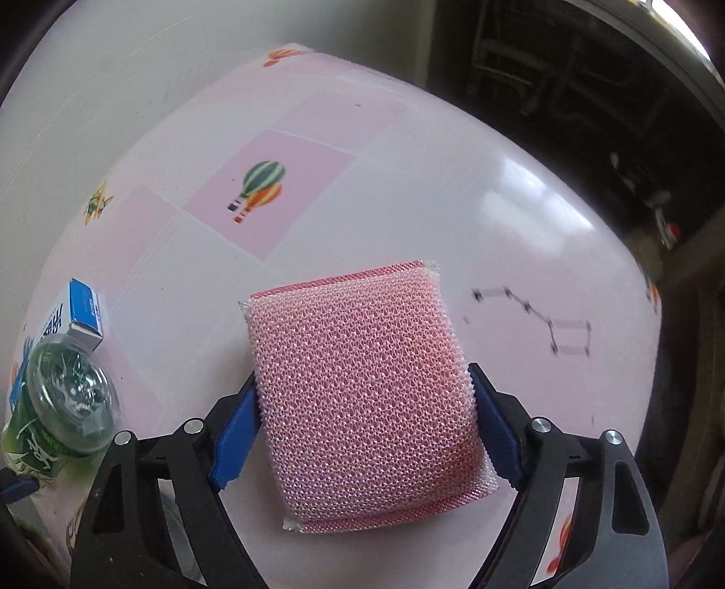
Q: please estimate depth for the surface at (569, 118)
Report lengths in millimetres.
A: The estimated depth of the surface at (569, 118) from the camera is 685 mm.
Q: The surface at (327, 480) — depth (millimetres)?
A: The estimated depth of the surface at (327, 480) from the camera is 75 mm.
Q: Which of these is closer to the viewer: the surface at (476, 328) or the surface at (344, 71)?
A: Comparing the surface at (476, 328) and the surface at (344, 71), the smaller distance from the camera belongs to the surface at (476, 328).
